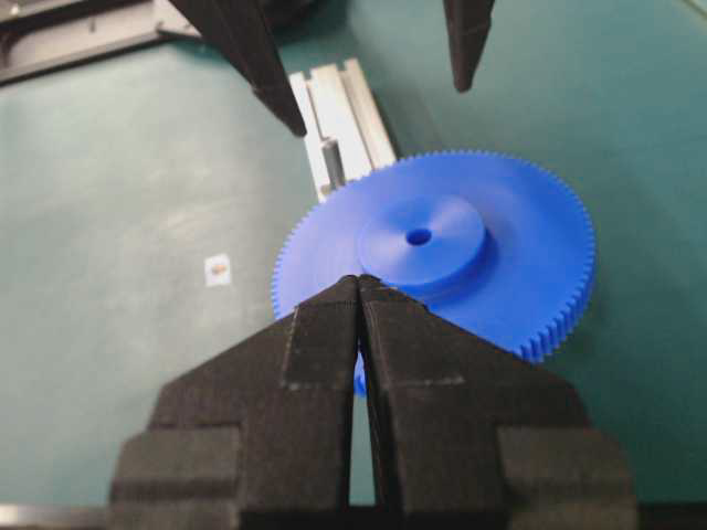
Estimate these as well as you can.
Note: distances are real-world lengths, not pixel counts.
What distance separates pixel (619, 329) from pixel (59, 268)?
around 38.5 centimetres

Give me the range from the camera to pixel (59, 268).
around 52.5 centimetres

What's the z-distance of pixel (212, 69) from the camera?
around 70.5 centimetres

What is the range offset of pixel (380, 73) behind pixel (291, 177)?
around 8.8 centimetres

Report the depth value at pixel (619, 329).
around 39.2 centimetres

